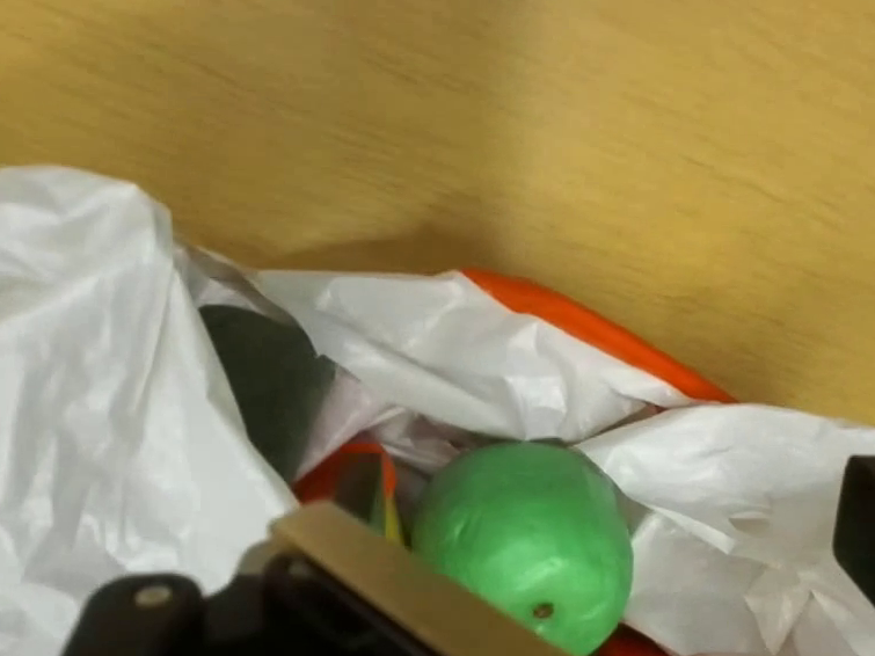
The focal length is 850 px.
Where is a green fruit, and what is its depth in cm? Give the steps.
Position in the image: (520, 526)
Opposite edges: (442, 470), (629, 589)
Size in the image = sqrt((629 - 442)**2 + (589 - 470)**2) = 222 px
True size ~ 7.5 cm
Depth = focal length * true size / size in the image = 850 * 7.5 / 222 = 28.7 cm
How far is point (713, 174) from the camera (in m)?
0.333
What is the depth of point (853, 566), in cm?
15.7
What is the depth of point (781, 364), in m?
0.364
